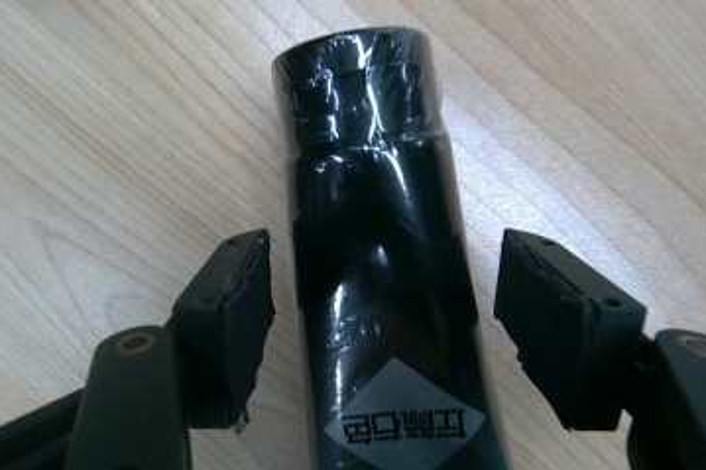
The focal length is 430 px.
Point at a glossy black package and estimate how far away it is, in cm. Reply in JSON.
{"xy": [404, 413], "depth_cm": 9.4}
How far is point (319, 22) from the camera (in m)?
0.12
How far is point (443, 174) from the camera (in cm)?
9.5
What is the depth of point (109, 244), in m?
0.13
